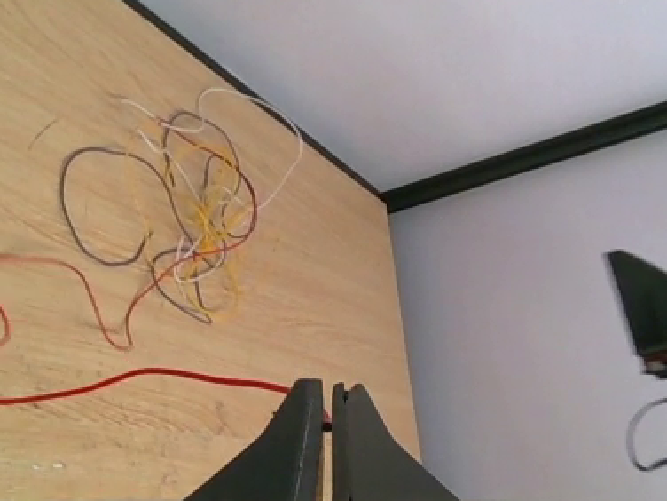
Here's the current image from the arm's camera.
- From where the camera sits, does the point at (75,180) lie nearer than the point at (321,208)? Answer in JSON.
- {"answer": true}
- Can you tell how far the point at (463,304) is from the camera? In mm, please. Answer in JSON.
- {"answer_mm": 1056}
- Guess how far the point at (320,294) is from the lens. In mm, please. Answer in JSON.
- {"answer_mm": 812}
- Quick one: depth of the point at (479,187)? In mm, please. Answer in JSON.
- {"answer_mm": 1093}
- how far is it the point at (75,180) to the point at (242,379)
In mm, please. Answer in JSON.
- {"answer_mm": 230}
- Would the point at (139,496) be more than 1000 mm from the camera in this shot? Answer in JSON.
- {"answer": false}
